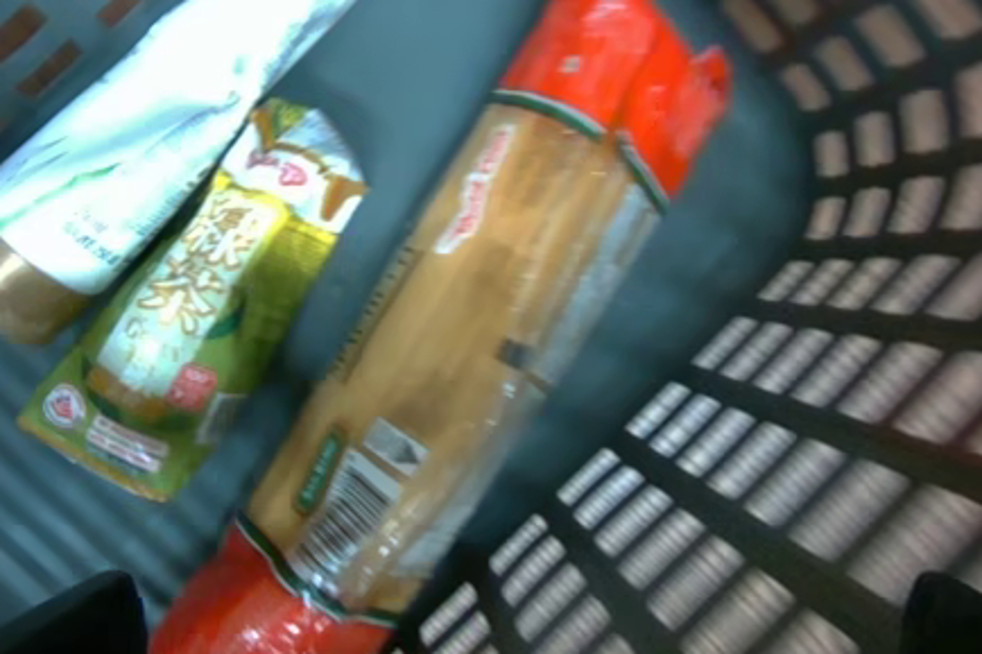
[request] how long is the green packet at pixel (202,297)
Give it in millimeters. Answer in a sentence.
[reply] It's about 136 mm long.
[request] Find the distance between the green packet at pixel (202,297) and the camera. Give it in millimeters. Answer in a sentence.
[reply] I'd say 232 mm.
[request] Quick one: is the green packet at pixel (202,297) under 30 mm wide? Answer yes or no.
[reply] No
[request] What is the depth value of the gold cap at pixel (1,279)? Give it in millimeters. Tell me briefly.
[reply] 226 mm or so.
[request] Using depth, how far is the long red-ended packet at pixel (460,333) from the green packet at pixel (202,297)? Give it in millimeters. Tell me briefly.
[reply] About 83 mm, straight-line.
